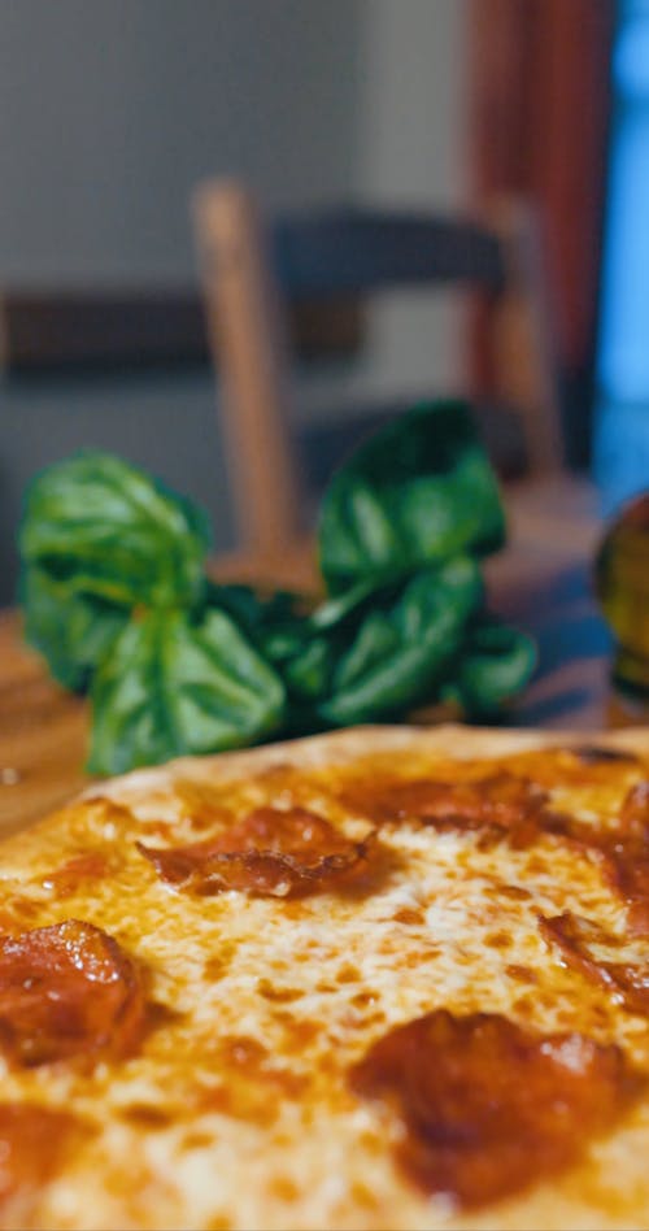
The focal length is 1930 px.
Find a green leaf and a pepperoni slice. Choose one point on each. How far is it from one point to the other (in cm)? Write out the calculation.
Green leaf: at (179, 691), depth ≈ 48.5 cm
Pepperoni slice: at (491, 1101), depth ≈ 36.9 cm
Difference across the image ≈ 10.0 cm
Depth difference = 48.5 - 36.9 = 11.6 cm
Distance = √(difference across the image² + depth difference²) = √(10.0² + 11.6²) = 15.3 cm
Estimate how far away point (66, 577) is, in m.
0.520
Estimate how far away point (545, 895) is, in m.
0.422
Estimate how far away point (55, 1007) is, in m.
0.386
